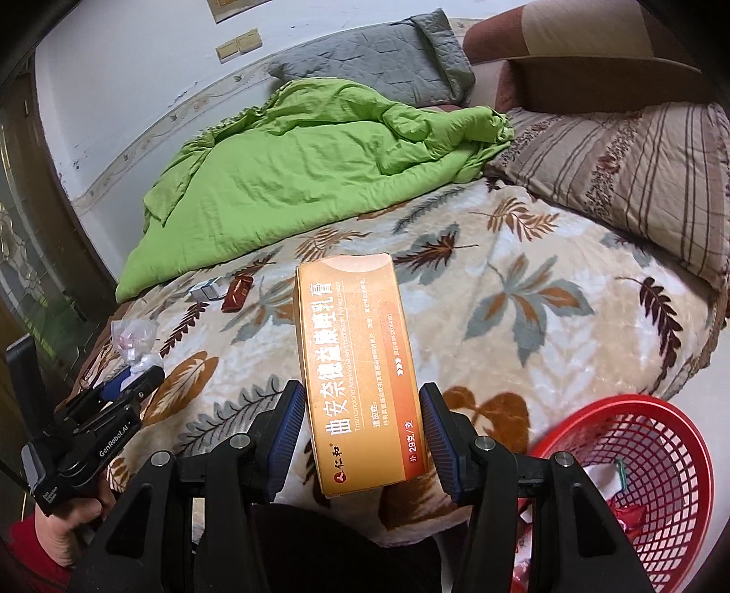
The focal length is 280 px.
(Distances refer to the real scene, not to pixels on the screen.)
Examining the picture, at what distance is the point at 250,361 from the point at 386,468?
0.271 metres

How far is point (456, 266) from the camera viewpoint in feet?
1.135

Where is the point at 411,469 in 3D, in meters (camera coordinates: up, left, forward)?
(-0.062, -0.021, 0.099)

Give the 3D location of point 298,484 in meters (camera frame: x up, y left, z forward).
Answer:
(-0.143, 0.052, 0.202)

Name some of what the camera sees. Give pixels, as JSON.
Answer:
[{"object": "striped pillow", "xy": [629, 169]}]

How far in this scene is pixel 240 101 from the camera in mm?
734

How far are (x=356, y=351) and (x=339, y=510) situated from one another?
0.525ft

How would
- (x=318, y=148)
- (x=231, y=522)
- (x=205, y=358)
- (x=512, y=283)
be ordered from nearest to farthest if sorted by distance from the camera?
(x=231, y=522) → (x=512, y=283) → (x=205, y=358) → (x=318, y=148)

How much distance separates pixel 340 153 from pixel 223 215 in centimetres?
34.6

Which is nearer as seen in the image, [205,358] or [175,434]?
[175,434]

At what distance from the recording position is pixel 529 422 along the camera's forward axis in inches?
7.14

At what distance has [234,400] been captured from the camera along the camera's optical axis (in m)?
0.279

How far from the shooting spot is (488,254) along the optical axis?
1.117 feet

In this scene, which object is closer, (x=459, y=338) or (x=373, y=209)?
(x=459, y=338)

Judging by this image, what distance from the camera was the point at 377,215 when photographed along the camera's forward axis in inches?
22.34

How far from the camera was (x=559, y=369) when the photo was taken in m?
0.196

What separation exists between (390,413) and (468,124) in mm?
636

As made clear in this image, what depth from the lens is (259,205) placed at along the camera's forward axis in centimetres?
65.3
